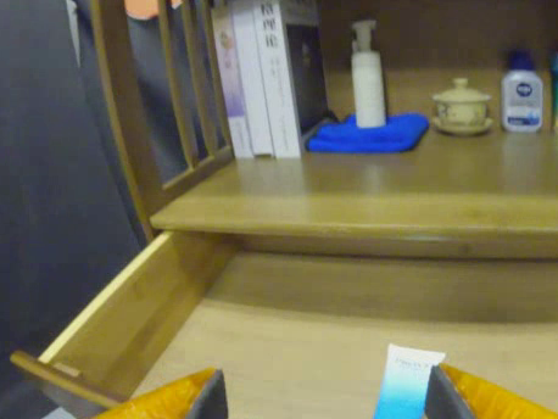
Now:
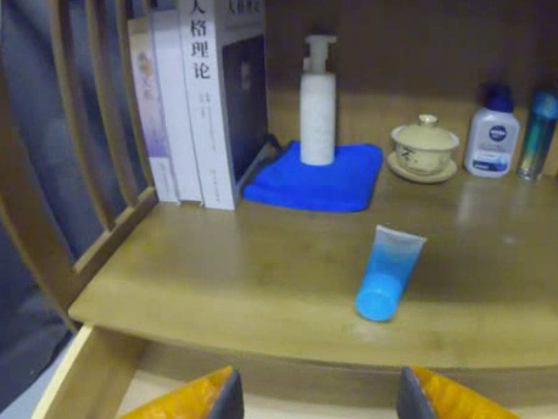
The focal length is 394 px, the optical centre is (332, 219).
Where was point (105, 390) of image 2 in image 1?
[171, 303]
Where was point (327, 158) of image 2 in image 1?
[379, 122]
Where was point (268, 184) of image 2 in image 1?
[329, 136]
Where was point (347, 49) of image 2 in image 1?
[387, 38]
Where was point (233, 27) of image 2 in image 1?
[293, 12]
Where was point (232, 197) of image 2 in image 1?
[298, 147]
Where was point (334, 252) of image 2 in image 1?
[388, 176]
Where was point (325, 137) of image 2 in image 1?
[376, 103]
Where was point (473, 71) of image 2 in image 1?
[496, 44]
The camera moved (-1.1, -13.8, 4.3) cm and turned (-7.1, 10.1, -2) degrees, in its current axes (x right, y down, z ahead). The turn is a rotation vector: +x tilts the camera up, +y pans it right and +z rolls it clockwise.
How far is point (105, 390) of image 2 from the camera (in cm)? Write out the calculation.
In image 1: (171, 303)
Lens distortion: too large to triangulate
Depth ≈ 28.5 cm
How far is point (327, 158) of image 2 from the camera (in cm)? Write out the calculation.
In image 1: (379, 122)
Lens distortion: too large to triangulate
Depth ≈ 48.6 cm
